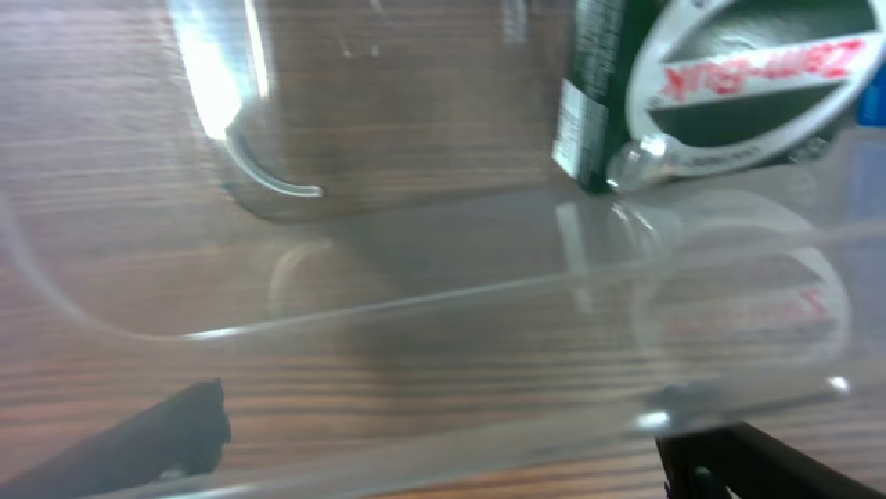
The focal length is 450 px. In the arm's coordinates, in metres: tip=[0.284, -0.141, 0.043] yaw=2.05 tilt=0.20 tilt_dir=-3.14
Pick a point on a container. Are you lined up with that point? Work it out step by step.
Container: at (440, 340)
Going straight down, the gripper lands at: (425, 306)
Error right in the picture ≈ 0.005 m
Error up in the picture ≈ -0.013 m
Picture right, in the arm's axes = (cos(yaw), sin(yaw)) = (cos(2.05), sin(2.05)) = (-0.461, 0.887)
Picture up, in the arm's axes = (-sin(yaw), cos(yaw)) = (-0.887, -0.461)
Move = error right × picture right + error up × picture up = 0.005 × (-0.461, 0.887) + (-0.013) × (-0.887, -0.461) = (0.009, 0.010) m
Target = tip + move = (0.284, -0.141) + (0.009, 0.010) = (0.293, -0.131) m
Length of the move = √(0.009² + 0.010²) = 0.013 m
Lined up (within 0.02 m)? 0.013 < 0.02, so yes
